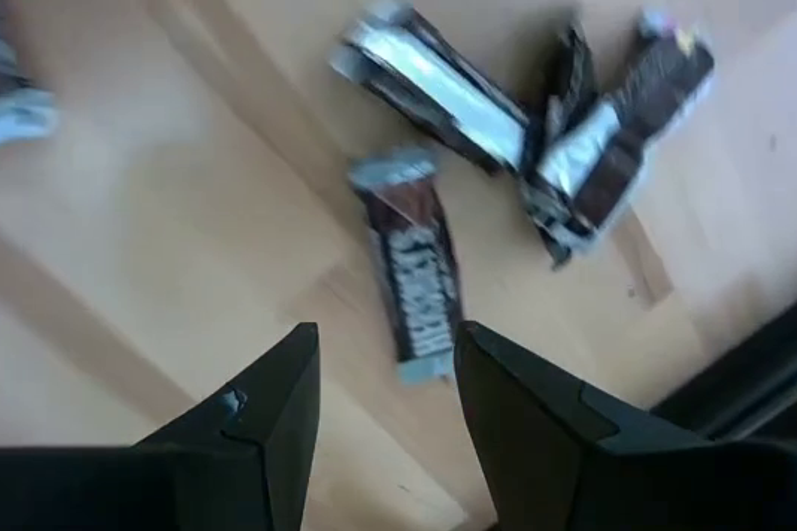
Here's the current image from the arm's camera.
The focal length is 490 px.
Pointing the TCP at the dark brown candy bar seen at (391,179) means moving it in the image up.
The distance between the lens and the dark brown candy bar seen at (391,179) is 6.3 inches.
